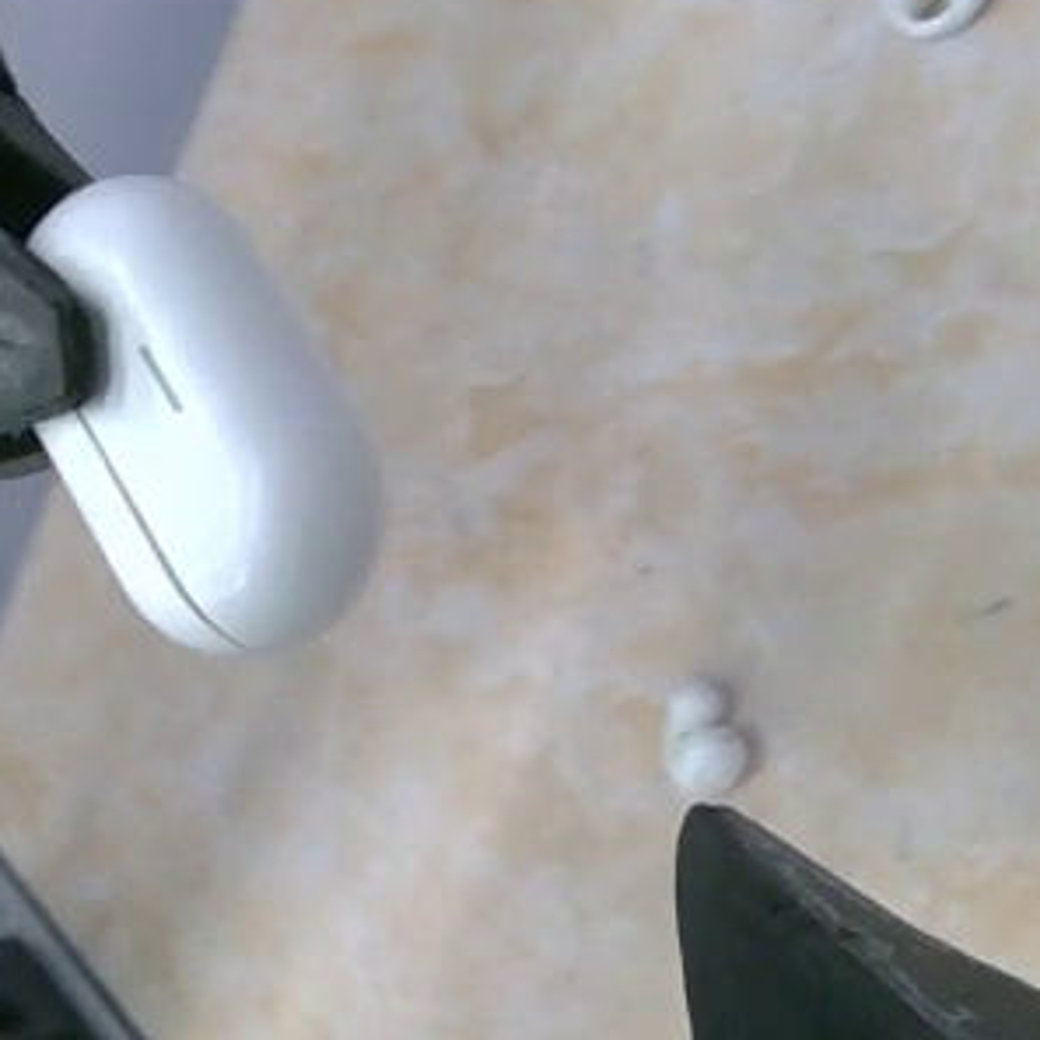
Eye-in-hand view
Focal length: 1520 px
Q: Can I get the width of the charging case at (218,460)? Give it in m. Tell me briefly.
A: To grasp the charging case at (218,460), the gripper must open about 0.036 meters.
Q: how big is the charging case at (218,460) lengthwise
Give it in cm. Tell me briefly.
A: The estimate for the length of the charging case at (218,460) is 6.3 centimeters.
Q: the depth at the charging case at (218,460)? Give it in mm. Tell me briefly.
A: The range from the camera to the charging case at (218,460) is 181 millimeters.
